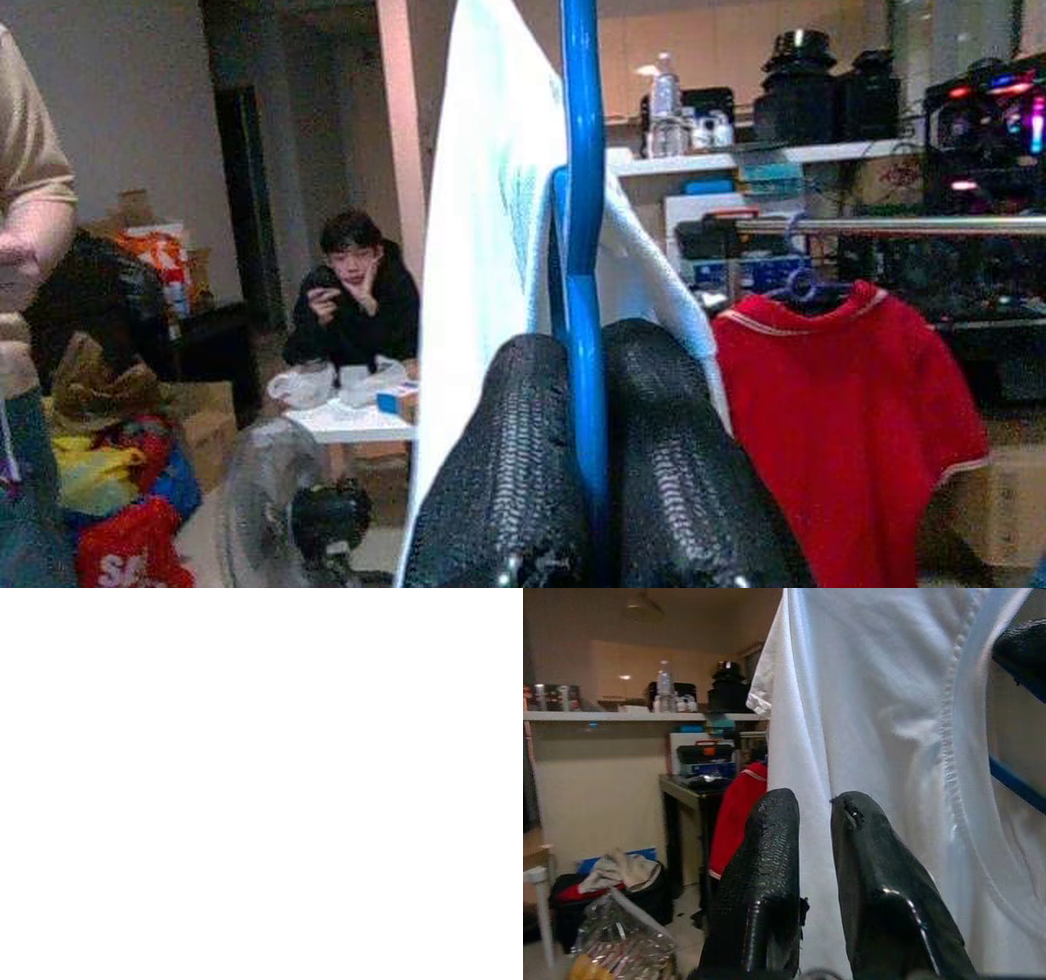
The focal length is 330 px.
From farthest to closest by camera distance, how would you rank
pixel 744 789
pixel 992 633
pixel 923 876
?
pixel 744 789
pixel 992 633
pixel 923 876

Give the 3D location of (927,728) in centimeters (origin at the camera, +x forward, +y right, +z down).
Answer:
(19.9, 8.4, -3.5)

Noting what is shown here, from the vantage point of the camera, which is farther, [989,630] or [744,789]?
[744,789]

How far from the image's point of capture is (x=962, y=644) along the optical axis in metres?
0.175

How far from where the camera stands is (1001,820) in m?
0.190

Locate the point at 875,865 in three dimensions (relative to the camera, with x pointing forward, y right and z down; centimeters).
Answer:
(6.3, 1.7, 1.5)

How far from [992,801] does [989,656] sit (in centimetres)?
7.9

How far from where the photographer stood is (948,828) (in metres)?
0.197

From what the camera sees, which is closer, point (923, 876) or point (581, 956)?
point (923, 876)

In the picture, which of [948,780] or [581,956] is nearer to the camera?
[948,780]

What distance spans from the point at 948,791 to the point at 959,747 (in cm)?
2.7

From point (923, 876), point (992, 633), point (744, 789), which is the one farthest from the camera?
point (744, 789)

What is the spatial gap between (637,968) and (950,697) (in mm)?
1104

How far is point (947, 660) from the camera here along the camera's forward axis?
0.183 meters

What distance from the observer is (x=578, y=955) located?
39.53 inches

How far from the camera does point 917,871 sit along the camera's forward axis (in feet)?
0.212

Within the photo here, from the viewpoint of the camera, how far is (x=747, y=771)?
87.2cm

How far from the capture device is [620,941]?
102.3cm

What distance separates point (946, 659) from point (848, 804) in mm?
143

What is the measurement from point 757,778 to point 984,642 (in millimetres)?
725

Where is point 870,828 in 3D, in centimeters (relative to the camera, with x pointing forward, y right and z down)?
(7.3, 1.8, 0.9)

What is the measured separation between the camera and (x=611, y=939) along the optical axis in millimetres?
1030

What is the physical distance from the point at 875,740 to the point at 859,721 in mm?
18
